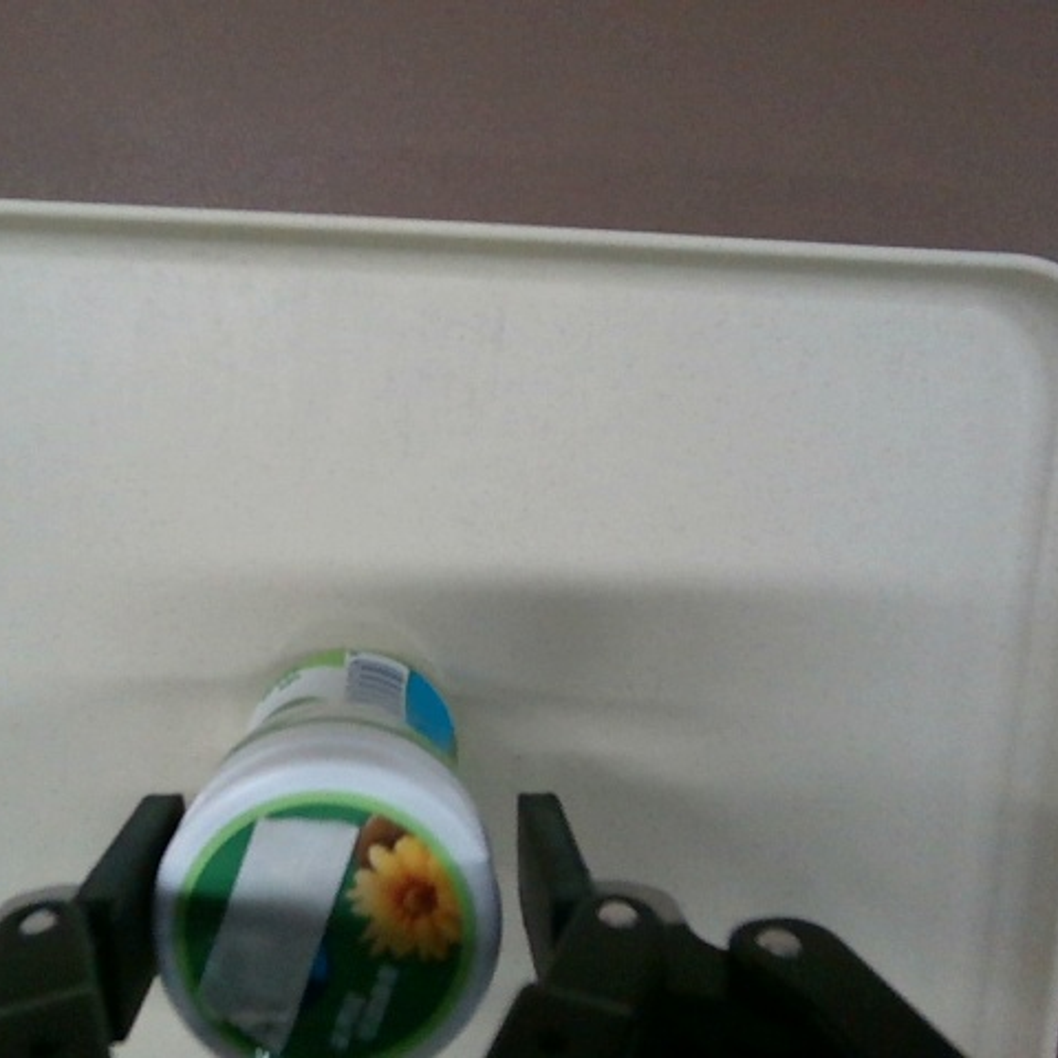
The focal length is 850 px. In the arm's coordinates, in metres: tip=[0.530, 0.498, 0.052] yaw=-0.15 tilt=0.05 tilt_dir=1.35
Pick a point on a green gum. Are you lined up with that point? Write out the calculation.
Green gum: pixel (331, 924)
Spot straight below the gripper: (353, 821)
Gap right in the picture ≈ -0.002 m
Gap up in the picture ≈ -0.003 m
Picture right, in the arm's axes = (cos(yaw), sin(yaw)) = (cos(-0.15), sin(-0.15)) = (0.989, -0.149)
Picture up, in the arm's axes = (-sin(yaw), cos(yaw)) = (0.149, 0.989)
Move = gap right × picture right + gap up × picture up = -0.002 × (0.989, -0.149) + (-0.003) × (0.149, 0.989) = (-0.002, -0.003) m
New position = tip + move = (0.530, 0.498) + (-0.002, -0.003) = (0.528, 0.495) m
Distance to move = √((-0.002)² + (-0.003)²) = 0.004 m
Lined up (within 0.02 m)? 0.004 < 0.02, so yes
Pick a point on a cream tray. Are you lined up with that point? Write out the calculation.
Cream tray: pixel (23, 397)
Spot straight below the gripper: (353, 821)
Gap right in the picture ≈ -0.081 m
Gap up in the picture ≈ 0.083 m
Picture right, in the arm's axes = (cos(yaw), sin(yaw)) = (cos(-0.15), sin(-0.15)) = (0.989, -0.149)
Picture up, in the arm's axes = (-sin(yaw), cos(yaw)) = (0.149, 0.989)
Move = gap right × picture right + gap up × picture up = -0.081 × (0.989, -0.149) + 0.083 × (0.149, 0.989) = (-0.068, 0.094) m
New position = tip + move = (0.530, 0.498) + (-0.068, 0.094) = (0.462, 0.592) m
Distance to move = √((-0.068)² + 0.094²) = 0.116 m
Lined up (within 0.02 m)? 0.116 ≥ 0.02, so no
